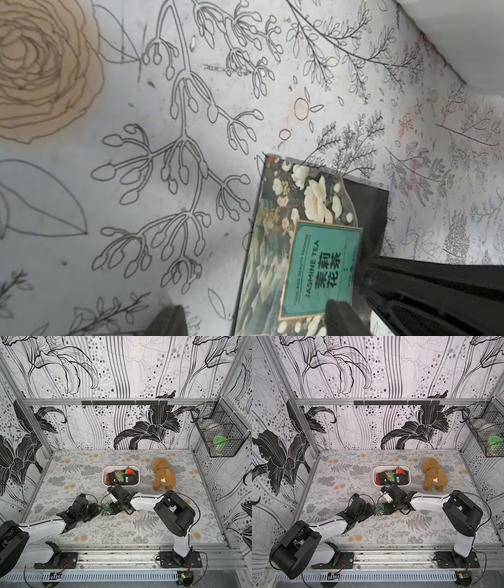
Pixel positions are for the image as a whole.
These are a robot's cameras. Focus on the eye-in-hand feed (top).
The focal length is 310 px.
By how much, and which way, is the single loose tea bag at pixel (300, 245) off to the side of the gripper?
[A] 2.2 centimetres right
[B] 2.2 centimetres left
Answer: A
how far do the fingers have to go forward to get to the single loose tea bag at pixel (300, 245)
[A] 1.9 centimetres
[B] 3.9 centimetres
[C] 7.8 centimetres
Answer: B
